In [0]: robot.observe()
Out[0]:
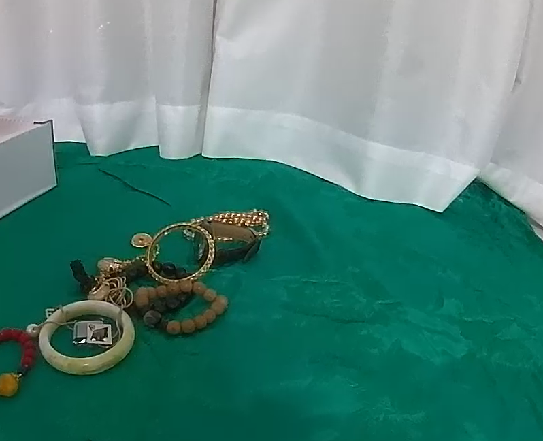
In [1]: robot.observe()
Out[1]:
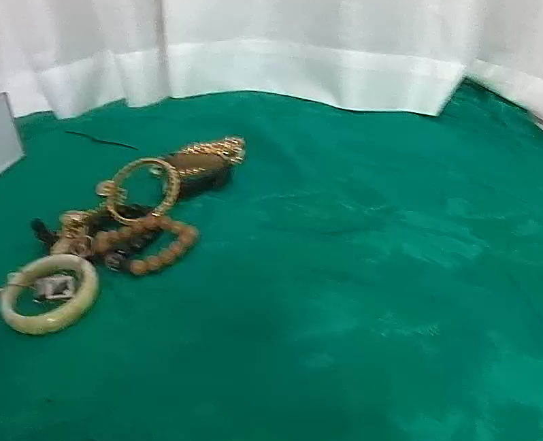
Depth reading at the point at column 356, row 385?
It's roughly 21.9 centimeters from the lens.
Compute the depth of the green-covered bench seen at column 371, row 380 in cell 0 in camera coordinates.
I'd estimate 31.2 centimeters.
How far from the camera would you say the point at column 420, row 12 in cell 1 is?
Depth: 53.0 centimeters.
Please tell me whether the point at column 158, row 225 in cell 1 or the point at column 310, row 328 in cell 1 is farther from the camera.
The point at column 158, row 225 in cell 1 is more distant.
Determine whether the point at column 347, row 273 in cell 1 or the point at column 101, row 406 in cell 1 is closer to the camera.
Pretty sure it's the point at column 101, row 406 in cell 1.
